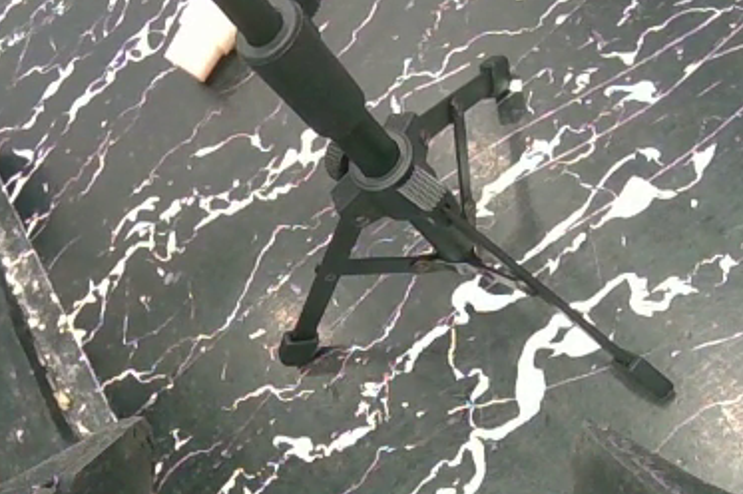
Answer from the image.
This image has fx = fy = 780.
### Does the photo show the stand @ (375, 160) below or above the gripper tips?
above

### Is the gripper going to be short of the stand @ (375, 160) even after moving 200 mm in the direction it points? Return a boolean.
false

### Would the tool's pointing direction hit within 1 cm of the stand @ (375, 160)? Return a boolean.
false

